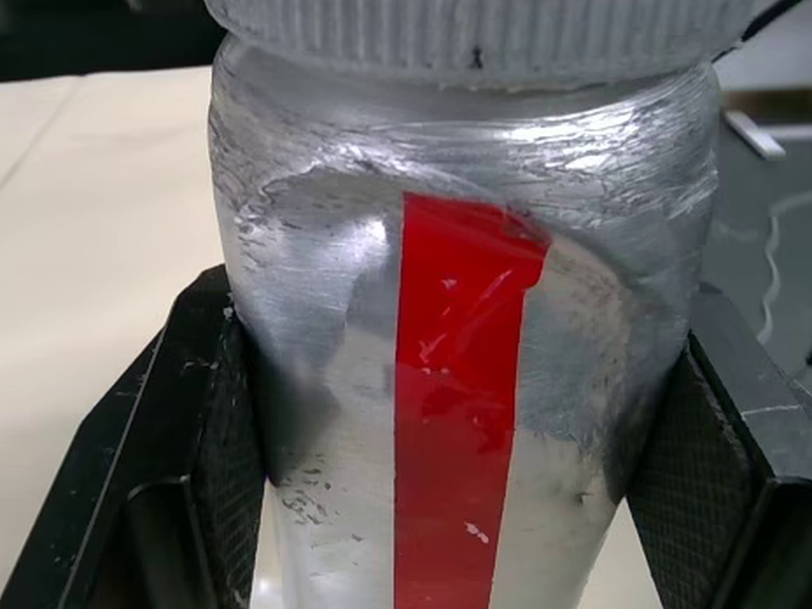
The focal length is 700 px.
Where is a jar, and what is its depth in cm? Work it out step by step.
Pixel: (462, 377)
Opposite edges: (223, 243), (702, 243)
Span in pixels = 702 - 223 = 479 px
Actual span ≈ 4.6 cm
Depth = focal length · actual span / span in pixels = 700 · 4.6 / 479 = 6.7 cm
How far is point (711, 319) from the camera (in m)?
0.071
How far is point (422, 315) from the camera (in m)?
0.060
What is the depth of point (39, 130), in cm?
52.1
